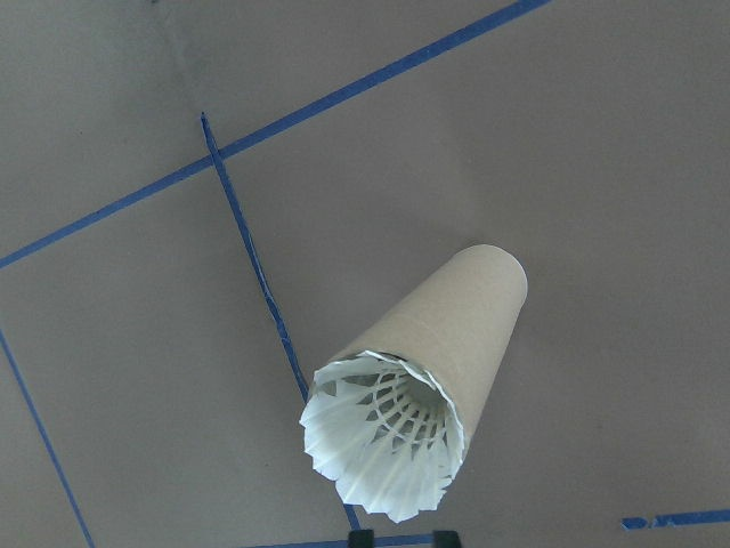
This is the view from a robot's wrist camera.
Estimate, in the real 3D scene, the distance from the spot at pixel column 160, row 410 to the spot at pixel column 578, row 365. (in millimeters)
434 millimetres
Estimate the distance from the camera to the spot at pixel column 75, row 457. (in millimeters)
665 millimetres
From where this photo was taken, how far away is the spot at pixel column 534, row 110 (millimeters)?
374 millimetres
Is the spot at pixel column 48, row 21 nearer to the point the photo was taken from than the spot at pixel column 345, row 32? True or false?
False
